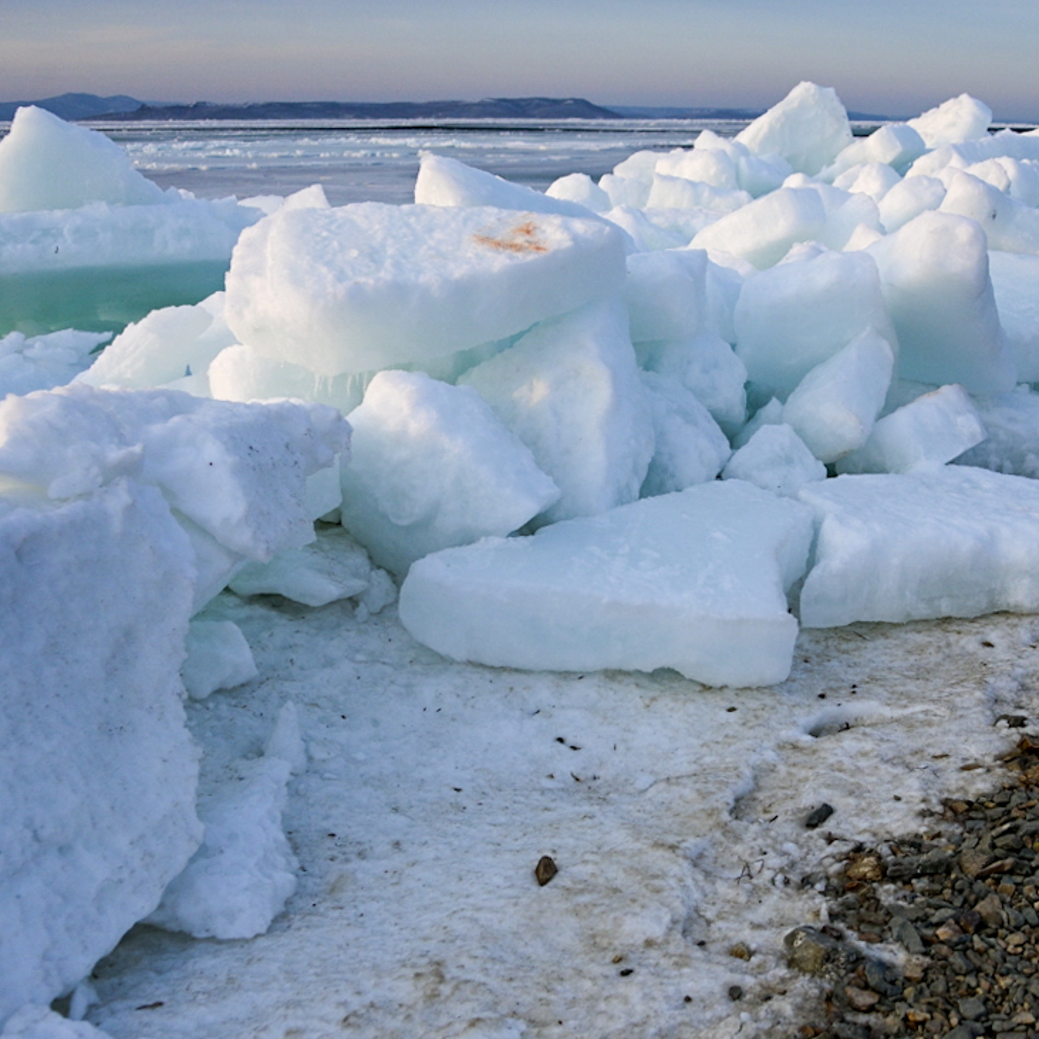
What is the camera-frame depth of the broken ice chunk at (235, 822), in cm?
184.1
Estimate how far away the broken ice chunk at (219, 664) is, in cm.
239.5
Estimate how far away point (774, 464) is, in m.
3.260
